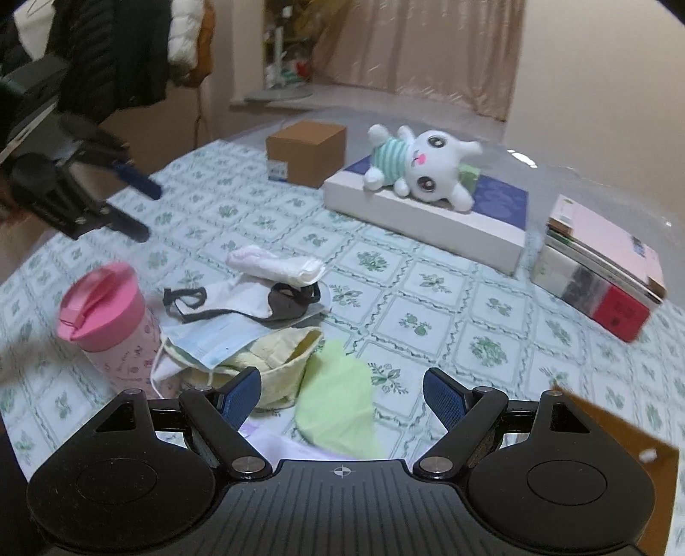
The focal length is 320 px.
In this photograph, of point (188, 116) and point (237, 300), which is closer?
point (237, 300)

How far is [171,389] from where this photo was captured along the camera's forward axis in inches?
11.50

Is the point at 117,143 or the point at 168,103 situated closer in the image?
the point at 117,143

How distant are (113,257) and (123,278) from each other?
0.304m

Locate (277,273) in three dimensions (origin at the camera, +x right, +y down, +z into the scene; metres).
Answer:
(-0.065, -0.022, 0.321)

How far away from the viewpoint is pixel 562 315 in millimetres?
399

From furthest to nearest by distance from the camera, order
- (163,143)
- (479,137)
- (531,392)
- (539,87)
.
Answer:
(163,143)
(479,137)
(539,87)
(531,392)

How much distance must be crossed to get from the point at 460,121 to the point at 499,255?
1182 mm

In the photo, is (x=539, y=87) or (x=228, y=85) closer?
(x=539, y=87)

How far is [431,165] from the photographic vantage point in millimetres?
450

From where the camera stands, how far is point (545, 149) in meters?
0.965

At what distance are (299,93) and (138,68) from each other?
1.008 metres

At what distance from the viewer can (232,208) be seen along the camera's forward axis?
56.8 centimetres

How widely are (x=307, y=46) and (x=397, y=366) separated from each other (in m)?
2.287

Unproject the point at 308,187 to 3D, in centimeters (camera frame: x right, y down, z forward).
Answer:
(-6.9, -22.4, 63.5)

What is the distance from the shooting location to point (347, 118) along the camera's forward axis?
3.535 ft

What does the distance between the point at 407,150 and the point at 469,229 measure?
6.21 inches

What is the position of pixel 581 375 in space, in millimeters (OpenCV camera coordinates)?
(312, 104, 322)

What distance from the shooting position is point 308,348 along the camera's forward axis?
28.2 centimetres

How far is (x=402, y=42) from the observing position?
4.930ft

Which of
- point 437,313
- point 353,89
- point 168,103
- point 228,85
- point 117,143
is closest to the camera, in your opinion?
point 117,143

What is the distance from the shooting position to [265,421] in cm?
28.9

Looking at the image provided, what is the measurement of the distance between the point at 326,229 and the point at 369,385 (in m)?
0.291
